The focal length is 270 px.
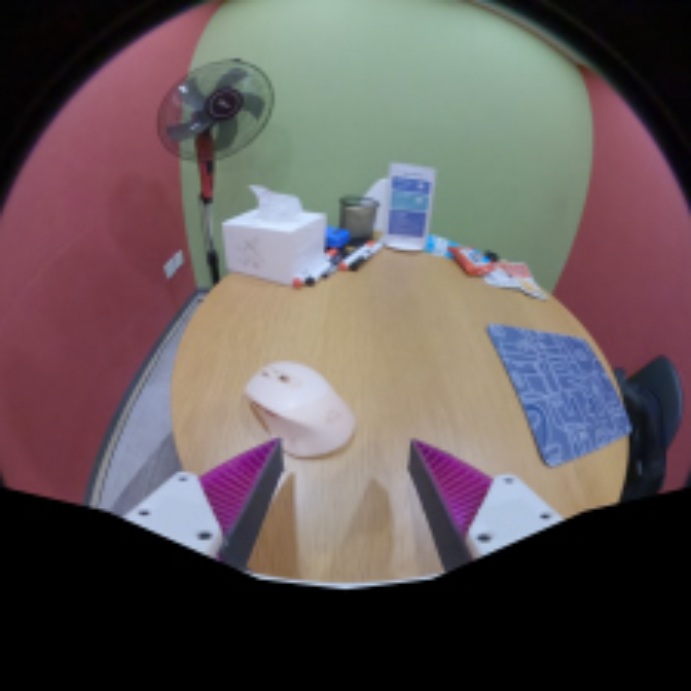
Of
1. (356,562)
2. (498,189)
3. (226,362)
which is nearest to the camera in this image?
(356,562)

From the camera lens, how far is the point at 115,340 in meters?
0.857

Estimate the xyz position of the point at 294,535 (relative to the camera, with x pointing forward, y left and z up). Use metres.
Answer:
(0.167, 0.040, -0.147)

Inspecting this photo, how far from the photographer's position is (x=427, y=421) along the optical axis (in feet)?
0.846

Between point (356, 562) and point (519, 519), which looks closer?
point (519, 519)

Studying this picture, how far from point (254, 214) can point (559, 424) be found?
58.0cm

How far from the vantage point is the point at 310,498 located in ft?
0.633

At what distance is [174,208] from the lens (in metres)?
1.129

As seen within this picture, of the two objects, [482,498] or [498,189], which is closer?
[482,498]

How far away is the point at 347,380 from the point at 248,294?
0.223 m

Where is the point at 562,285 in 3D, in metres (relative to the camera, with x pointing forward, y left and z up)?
(1.340, -1.468, 0.401)

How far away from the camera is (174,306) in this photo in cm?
136.4

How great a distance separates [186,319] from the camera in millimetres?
1486

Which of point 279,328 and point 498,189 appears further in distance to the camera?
point 498,189

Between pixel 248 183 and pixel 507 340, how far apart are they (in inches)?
53.42

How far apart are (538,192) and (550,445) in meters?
1.526

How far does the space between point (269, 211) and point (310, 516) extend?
0.414 meters

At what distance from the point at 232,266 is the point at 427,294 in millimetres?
348

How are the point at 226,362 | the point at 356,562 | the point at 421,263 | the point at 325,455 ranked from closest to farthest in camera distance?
the point at 356,562
the point at 325,455
the point at 226,362
the point at 421,263

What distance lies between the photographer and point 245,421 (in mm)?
241

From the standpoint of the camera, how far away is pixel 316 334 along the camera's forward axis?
1.119ft

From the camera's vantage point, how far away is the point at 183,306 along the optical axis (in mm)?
1474

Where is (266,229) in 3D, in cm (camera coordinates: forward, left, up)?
(37.0, 11.9, 17.3)
